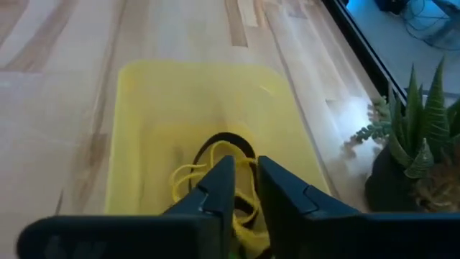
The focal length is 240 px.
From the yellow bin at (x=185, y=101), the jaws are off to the right as seen in the photo.
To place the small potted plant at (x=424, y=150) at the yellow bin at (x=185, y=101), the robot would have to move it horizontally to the left in the image.
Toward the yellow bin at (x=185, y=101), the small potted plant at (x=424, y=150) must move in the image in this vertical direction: up.
